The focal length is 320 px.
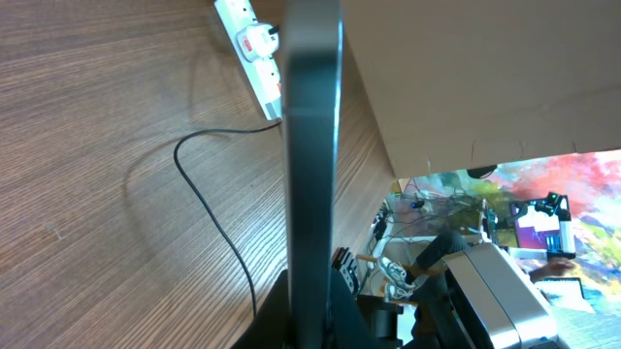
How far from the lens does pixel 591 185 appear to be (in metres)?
2.10

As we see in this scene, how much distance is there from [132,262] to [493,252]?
352mm

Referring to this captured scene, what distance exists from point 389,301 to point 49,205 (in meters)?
0.46

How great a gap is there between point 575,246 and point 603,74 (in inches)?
90.76

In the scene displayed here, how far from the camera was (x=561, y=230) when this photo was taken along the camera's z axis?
2.13 meters

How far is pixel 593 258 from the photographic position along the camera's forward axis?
7.558 feet

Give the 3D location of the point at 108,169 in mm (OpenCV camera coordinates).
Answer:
(-219, -7, 336)

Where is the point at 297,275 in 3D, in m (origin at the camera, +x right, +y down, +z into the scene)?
(-0.003, 0.021, 0.065)

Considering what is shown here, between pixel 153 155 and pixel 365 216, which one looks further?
pixel 365 216

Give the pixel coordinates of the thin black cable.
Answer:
(208, 207)

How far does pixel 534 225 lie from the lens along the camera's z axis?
7.187ft

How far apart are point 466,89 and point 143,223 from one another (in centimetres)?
74.3

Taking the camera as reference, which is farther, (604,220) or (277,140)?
(604,220)

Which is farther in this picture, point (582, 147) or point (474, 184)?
point (474, 184)

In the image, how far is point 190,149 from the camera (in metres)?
0.42

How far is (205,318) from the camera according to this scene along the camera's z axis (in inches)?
15.98

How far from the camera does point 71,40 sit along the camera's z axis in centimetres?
32.3

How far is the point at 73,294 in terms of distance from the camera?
11.77 inches
